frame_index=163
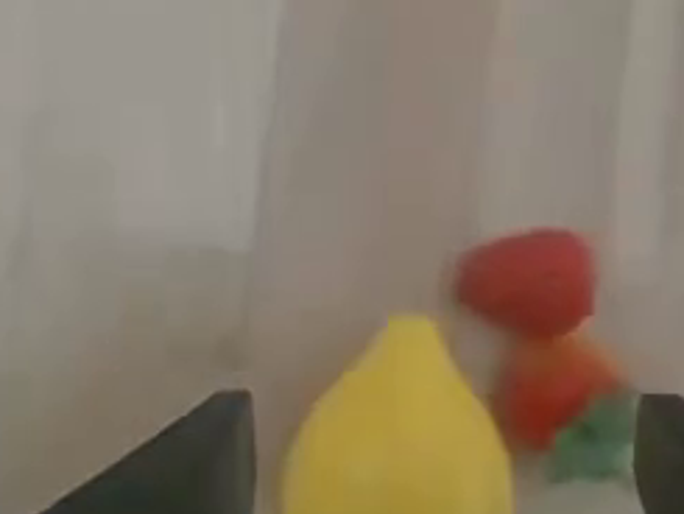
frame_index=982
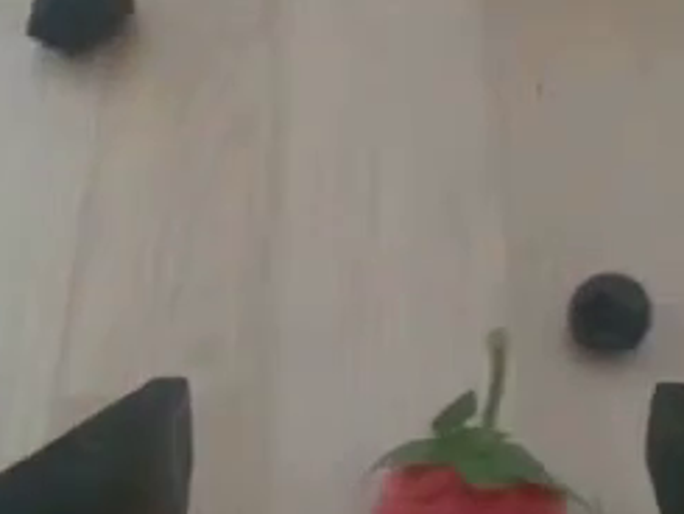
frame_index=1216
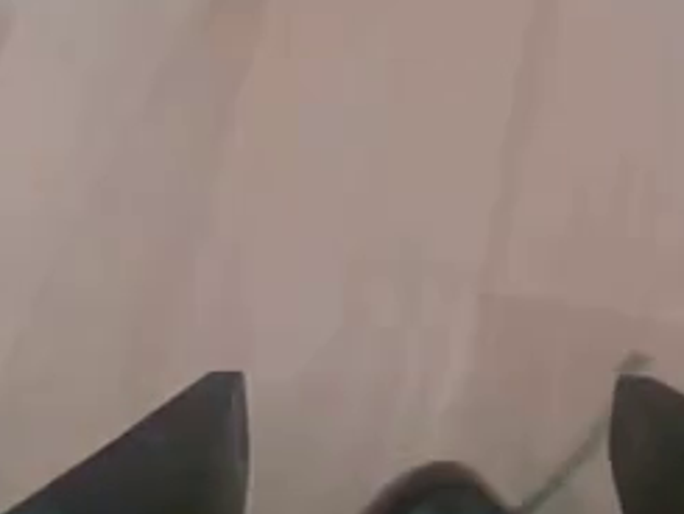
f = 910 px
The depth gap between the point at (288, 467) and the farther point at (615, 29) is 28 mm.
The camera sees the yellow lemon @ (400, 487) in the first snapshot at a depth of 142 mm.
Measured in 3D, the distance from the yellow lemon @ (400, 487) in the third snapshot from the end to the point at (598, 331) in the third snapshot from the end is 78 mm.
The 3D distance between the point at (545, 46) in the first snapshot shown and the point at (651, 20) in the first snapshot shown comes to 27 mm.
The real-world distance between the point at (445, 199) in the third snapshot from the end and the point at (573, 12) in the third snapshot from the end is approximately 52 mm.
